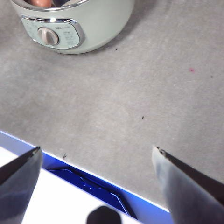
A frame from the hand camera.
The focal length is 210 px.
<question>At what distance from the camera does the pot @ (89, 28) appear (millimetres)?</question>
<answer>Around 374 mm.</answer>
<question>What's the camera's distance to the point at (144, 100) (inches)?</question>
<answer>15.7 in or so.</answer>
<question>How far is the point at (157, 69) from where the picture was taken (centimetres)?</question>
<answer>It's roughly 41.8 cm from the lens.</answer>
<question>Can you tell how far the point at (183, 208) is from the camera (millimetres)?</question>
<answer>Its depth is about 99 mm.</answer>
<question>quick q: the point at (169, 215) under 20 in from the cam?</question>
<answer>yep</answer>
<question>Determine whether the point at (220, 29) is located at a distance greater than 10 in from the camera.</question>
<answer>yep</answer>
